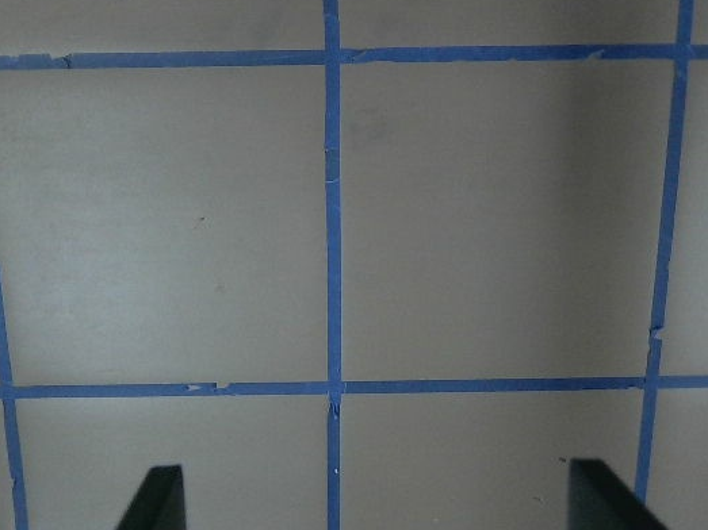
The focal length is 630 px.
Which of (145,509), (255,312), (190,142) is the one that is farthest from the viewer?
(255,312)

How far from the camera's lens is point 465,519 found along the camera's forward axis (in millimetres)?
507

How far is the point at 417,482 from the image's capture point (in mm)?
497

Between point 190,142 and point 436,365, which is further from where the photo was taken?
point 436,365

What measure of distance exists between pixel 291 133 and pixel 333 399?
7.90 inches

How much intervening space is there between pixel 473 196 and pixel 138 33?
255mm

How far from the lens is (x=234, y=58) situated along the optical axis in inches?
16.55

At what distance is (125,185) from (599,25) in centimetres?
34.3

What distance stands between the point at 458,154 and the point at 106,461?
352 mm

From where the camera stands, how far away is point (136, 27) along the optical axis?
0.413 m

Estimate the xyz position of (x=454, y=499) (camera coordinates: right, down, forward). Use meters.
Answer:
(0.078, 0.184, 0.502)

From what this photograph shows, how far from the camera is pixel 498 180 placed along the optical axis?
0.448m

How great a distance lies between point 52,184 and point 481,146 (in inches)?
11.89

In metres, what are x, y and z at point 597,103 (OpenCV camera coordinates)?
(0.167, -0.111, 0.439)

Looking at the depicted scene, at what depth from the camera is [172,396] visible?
47.2cm

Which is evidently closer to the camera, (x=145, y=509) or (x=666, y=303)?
(x=145, y=509)

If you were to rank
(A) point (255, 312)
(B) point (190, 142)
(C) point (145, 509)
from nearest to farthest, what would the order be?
(C) point (145, 509) → (B) point (190, 142) → (A) point (255, 312)

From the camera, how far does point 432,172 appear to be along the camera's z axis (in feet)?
1.458

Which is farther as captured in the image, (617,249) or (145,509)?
(617,249)

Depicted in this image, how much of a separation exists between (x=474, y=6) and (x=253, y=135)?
172 millimetres

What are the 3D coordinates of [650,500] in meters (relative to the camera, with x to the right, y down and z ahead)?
(0.233, 0.186, 0.510)

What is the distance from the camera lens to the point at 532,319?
472 millimetres

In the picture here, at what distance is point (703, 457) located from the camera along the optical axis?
0.504m
